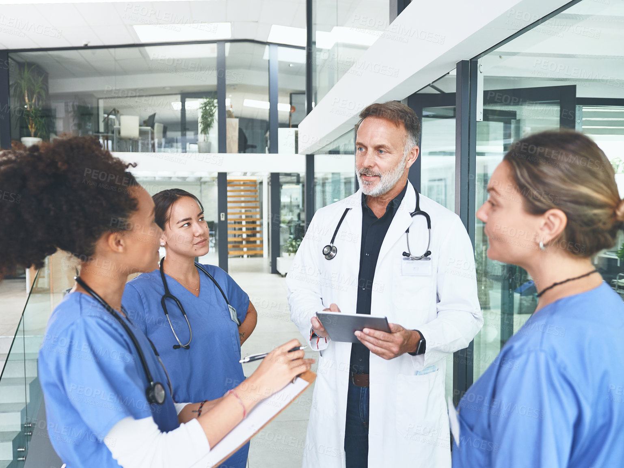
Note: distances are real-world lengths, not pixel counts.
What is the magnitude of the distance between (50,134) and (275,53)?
211 inches

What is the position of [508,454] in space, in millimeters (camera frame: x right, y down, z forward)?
(374, 419, 879)

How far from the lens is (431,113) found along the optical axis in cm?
332

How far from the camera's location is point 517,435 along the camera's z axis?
0.87 meters

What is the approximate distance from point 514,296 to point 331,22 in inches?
182

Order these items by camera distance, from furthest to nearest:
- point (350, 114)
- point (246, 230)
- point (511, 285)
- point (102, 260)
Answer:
1. point (246, 230)
2. point (350, 114)
3. point (511, 285)
4. point (102, 260)

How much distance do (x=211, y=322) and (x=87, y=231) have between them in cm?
89

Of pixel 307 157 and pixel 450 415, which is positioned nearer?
pixel 450 415

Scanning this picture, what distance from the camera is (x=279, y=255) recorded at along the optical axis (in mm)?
11657

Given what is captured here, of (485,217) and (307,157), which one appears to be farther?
(307,157)

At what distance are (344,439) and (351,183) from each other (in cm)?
383

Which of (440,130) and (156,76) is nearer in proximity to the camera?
(440,130)

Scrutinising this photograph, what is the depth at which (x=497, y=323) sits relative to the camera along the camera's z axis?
2514 millimetres

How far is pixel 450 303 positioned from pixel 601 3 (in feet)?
3.98

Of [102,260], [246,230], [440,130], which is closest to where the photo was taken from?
[102,260]

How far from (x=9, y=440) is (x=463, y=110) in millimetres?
4151

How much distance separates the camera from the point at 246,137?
10.8 metres

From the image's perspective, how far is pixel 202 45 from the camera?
10.6m

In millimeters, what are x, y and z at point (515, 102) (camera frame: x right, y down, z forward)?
(1005, -652, 2284)

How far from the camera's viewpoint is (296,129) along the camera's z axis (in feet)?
35.6

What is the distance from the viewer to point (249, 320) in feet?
7.22

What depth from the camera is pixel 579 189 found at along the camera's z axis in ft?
2.93

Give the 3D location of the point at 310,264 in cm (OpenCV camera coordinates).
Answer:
(-1, 14, 206)
